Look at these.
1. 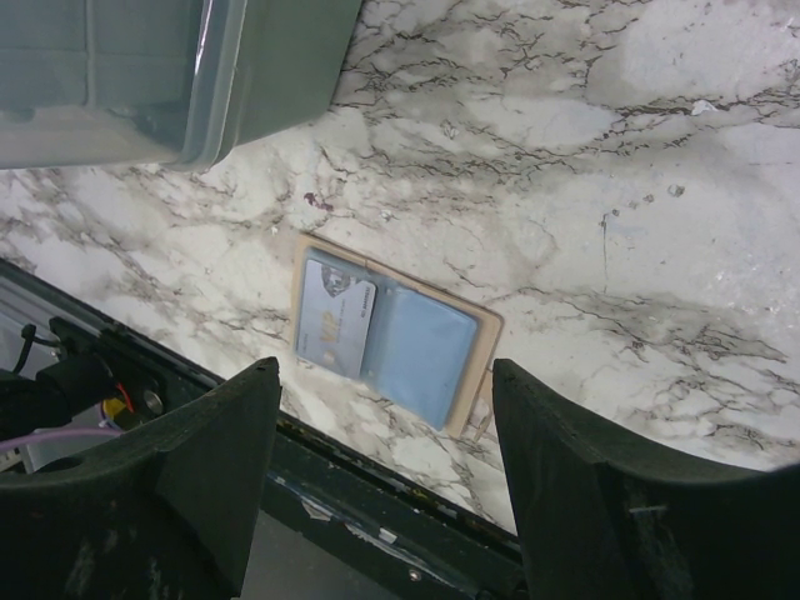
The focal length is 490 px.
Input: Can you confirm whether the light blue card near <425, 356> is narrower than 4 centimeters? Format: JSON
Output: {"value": false}
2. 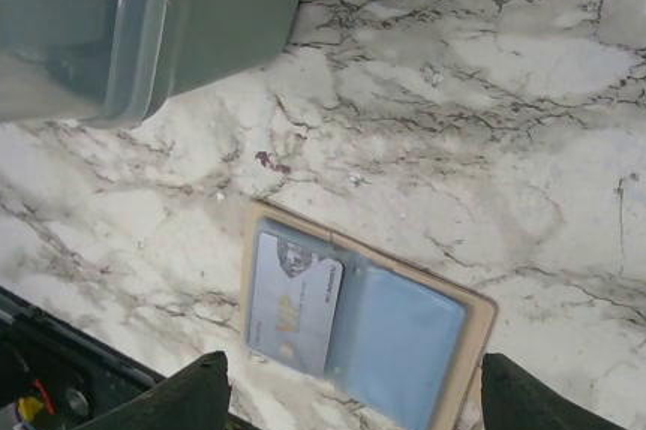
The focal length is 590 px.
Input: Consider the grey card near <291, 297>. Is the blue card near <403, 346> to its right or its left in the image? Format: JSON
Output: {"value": "right"}
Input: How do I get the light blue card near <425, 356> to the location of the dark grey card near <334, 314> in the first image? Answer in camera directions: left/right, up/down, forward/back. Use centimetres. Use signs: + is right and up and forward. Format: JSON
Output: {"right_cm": -6.5, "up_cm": 2.9, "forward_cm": 1.8}
